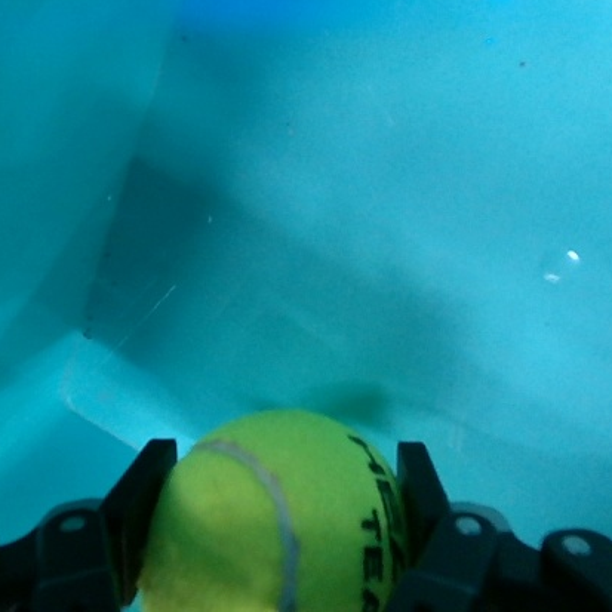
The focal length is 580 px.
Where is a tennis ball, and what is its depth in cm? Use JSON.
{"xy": [280, 514], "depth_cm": 11.8}
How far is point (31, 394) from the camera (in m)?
0.193
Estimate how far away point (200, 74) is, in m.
0.142
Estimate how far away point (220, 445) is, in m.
0.131
